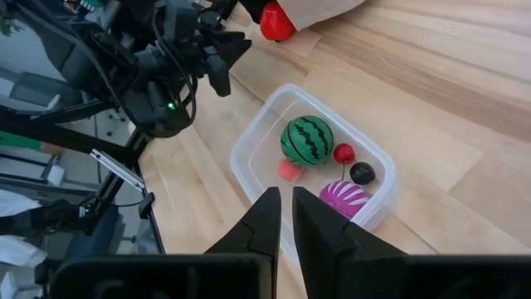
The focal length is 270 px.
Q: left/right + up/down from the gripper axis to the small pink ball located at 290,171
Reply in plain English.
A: Shift 2.1 centimeters right and 8.7 centimeters down.
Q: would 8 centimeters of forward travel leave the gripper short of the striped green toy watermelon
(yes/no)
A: yes
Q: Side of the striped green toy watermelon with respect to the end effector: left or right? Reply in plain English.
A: Confirmed: right.
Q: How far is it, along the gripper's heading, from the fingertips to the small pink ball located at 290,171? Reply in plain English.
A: Roughly 21.4 centimeters.
